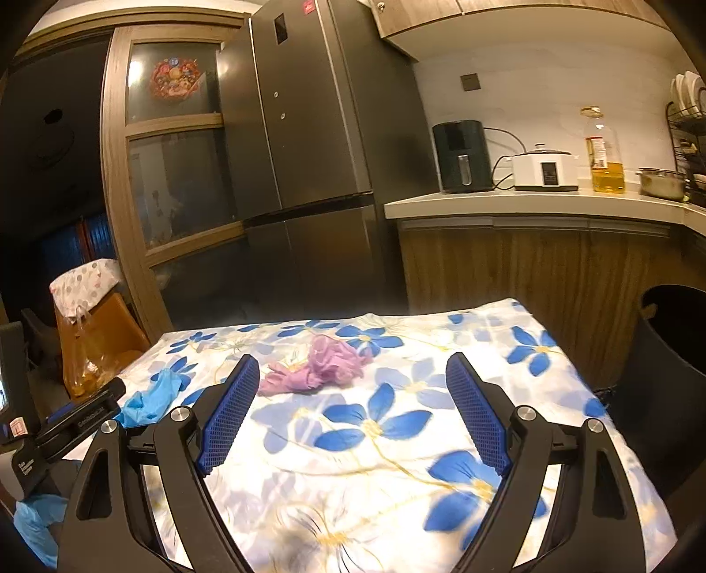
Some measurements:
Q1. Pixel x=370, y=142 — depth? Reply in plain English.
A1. I'd say 78.2 cm.

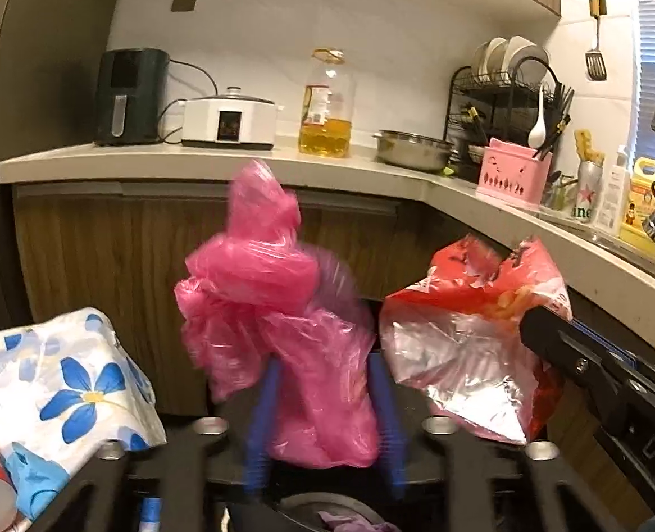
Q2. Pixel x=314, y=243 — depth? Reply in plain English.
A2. I'd say 71.6 cm.

